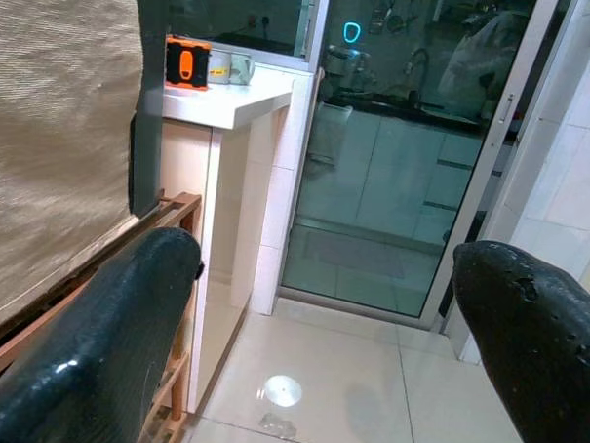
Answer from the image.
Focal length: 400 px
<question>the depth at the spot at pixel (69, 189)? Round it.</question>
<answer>35 cm</answer>
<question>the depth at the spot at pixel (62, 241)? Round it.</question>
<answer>35 cm</answer>
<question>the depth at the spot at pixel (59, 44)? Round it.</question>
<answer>29 cm</answer>
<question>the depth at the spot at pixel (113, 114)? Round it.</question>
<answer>39 cm</answer>
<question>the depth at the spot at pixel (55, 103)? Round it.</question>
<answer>30 cm</answer>
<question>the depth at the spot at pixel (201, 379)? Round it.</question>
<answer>89 cm</answer>
